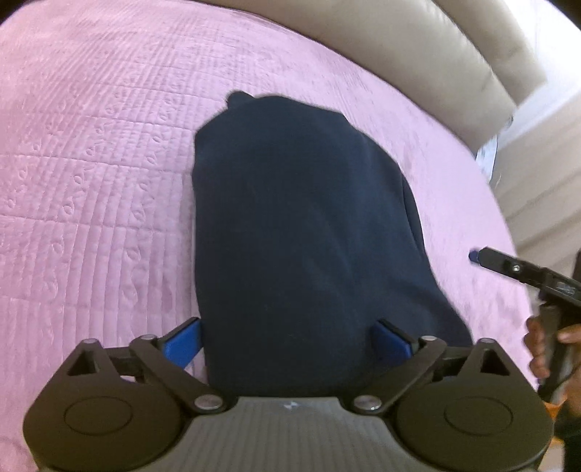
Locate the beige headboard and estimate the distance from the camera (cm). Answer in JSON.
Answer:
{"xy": [428, 47], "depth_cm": 55.9}

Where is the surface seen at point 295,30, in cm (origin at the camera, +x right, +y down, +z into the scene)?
(0.7, -58.1, 52.3)

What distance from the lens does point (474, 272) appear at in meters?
0.445

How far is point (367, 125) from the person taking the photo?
0.440m

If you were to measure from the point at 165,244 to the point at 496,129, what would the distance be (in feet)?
4.389

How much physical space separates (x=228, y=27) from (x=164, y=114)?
1.185 feet

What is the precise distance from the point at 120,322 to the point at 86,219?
0.080 meters

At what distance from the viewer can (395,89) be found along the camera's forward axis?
716 millimetres

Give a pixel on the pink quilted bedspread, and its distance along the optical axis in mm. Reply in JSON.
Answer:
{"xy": [91, 174], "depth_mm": 167}

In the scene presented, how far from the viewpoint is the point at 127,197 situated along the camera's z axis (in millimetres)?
178

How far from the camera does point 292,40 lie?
19.41 inches

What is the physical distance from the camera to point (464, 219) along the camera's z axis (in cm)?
52.2

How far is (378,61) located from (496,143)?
1208 mm

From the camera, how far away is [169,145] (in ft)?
0.712

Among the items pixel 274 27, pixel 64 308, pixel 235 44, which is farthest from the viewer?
pixel 274 27

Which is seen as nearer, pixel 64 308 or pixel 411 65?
pixel 64 308

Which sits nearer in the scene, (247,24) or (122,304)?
(122,304)

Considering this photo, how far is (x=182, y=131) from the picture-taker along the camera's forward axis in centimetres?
23.1

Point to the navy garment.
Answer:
(301, 232)

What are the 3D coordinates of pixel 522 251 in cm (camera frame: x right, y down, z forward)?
(128.8, -1.4, 110.6)
